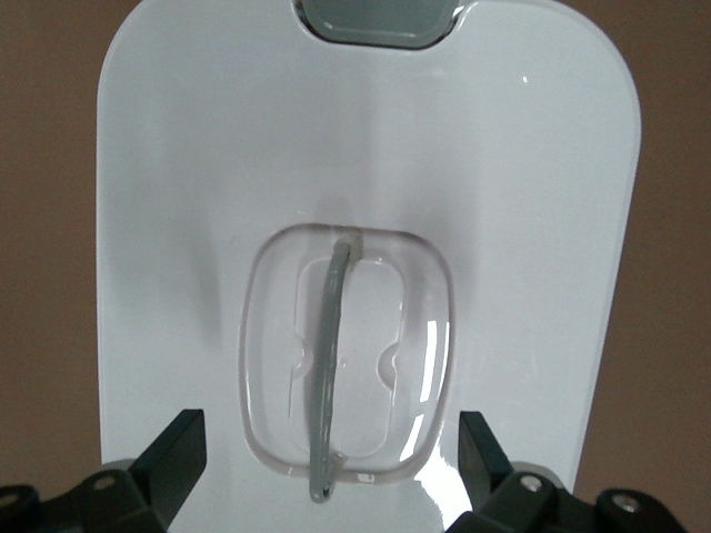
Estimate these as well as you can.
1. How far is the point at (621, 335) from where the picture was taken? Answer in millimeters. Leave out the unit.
198
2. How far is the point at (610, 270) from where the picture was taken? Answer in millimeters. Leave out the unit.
191
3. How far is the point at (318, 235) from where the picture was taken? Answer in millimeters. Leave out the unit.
189
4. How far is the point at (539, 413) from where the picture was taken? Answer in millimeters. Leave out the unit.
204
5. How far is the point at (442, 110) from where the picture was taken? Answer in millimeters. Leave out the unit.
177
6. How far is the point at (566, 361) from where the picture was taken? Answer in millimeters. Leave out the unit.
199
